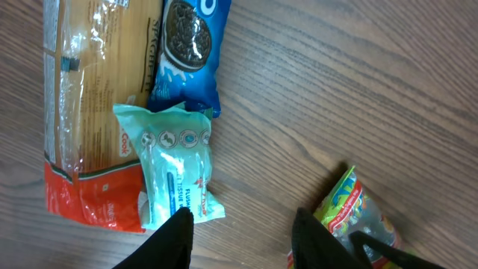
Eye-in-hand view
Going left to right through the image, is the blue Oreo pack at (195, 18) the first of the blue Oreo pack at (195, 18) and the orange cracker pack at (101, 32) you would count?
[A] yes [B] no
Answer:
B
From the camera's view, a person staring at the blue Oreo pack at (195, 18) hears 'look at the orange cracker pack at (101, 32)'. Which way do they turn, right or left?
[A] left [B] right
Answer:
A
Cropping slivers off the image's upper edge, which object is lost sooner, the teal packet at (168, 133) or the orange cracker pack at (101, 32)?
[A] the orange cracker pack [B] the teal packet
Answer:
A
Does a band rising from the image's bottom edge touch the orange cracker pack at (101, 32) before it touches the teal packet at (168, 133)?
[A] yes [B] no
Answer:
B
